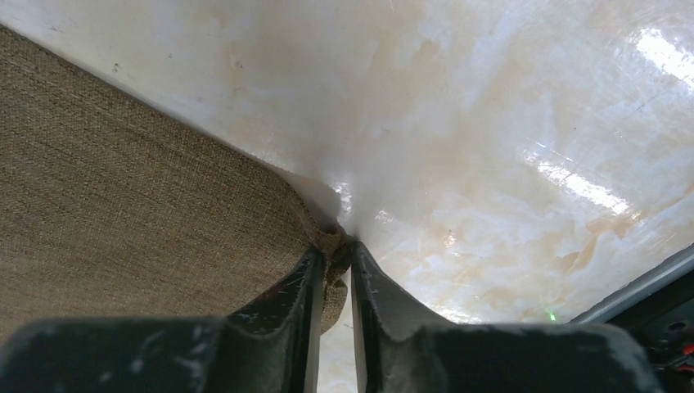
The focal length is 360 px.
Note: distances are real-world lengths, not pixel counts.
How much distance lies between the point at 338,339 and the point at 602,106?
159mm

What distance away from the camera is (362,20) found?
9.6 centimetres

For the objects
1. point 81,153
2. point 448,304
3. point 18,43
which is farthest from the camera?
point 448,304

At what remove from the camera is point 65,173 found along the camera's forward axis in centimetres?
12.5

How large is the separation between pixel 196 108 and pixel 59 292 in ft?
0.416

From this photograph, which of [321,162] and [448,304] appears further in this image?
[448,304]

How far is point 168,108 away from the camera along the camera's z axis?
0.112 m

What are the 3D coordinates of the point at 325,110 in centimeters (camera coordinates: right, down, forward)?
(-0.7, -2.8, 11.2)

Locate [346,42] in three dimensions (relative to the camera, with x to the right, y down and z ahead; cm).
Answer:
(0.0, -4.4, 10.0)

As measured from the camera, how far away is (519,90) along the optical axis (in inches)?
4.24

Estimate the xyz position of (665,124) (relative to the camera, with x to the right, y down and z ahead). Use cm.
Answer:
(10.4, -2.4, 11.4)

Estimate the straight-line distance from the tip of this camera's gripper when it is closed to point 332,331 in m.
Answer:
0.064

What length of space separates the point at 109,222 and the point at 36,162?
3.1 cm

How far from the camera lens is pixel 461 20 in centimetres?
9.6

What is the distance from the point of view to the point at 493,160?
12.3cm

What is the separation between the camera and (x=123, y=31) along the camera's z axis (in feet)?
0.322

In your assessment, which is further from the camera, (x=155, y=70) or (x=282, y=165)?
(x=282, y=165)

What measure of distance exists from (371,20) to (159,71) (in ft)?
0.212

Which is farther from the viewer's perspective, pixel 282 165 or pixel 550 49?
pixel 282 165

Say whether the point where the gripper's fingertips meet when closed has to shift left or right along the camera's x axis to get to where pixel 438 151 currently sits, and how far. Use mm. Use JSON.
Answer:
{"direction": "right", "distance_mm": 35}

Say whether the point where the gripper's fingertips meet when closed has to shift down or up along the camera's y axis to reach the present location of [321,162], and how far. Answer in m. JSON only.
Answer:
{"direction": "up", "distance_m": 0.033}

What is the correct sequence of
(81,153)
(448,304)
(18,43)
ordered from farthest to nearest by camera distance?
1. (448,304)
2. (81,153)
3. (18,43)

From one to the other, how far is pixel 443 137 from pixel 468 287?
82 mm

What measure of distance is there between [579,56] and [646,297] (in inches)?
5.33

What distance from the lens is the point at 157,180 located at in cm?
12.8

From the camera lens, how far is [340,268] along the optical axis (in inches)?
6.02

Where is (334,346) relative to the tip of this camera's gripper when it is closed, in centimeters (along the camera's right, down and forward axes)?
(-0.3, 6.2, 4.9)
